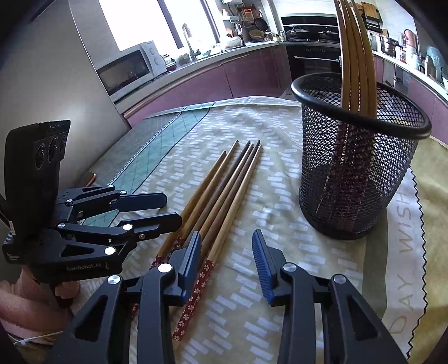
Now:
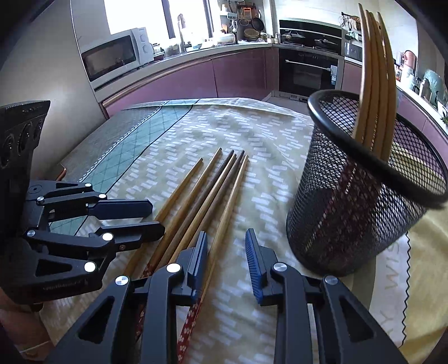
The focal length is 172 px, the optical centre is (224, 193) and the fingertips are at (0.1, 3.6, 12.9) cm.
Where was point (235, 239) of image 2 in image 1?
[254, 211]
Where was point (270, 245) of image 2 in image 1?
[284, 215]
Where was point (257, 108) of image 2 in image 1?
[267, 103]
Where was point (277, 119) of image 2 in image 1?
[286, 111]
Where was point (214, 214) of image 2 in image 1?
[235, 194]
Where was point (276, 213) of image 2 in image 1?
[289, 187]
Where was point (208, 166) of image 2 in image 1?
[227, 156]
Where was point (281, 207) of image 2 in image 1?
[293, 182]
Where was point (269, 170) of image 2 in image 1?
[282, 154]
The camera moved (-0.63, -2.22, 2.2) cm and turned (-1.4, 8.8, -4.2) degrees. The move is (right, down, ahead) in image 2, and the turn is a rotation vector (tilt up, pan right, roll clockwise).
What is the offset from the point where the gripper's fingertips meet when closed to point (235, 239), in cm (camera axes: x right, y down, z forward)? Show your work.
Match in image 1: (254, 211)
Lens distortion: small
Without the rotation = (254, 211) rotated by (1.4, -8.8, 4.2) degrees = (226, 208)
Disparity in y = 208 - 239 = -31 px
Pixels from centre = 208 - 193 = 15 px
Depth = (focal length * move down - pixels from centre * move ahead) / disparity = (172 * (-2.22) - 15 * 2.2) / (-31) = (-381.84 - 33) / (-31) = -414.84 / (-31) = 13.4 cm
Right of the camera = (x - centre x) * depth / focal length = (235 - 224) * 13.4 / 172 = 0.9 cm
Down from the camera = (y - centre y) * depth / focal length = (239 - 193) * 13.4 / 172 = 3.6 cm
Offset = (right, down, depth) - fingertips = (0.9, 3.6, 13.4) - (0.1, 3.6, 12.9) = (0.8, 0.0, 0.5) cm
Would the fingertips close on that exact spot? yes
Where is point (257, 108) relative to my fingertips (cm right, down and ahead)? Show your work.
Match in image 1: (267, 103)
Lens distortion: too large to triangulate
Depth by eye ~ 24.7 cm
Right of the camera ~ 5.1 cm
Down from the camera ~ -13.6 cm
Offset = (right, down, depth) - fingertips = (5.1, -13.6, 24.7) - (0.1, 3.6, 12.9) = (5.0, -17.2, 11.8) cm
Would the fingertips close on that exact spot? no
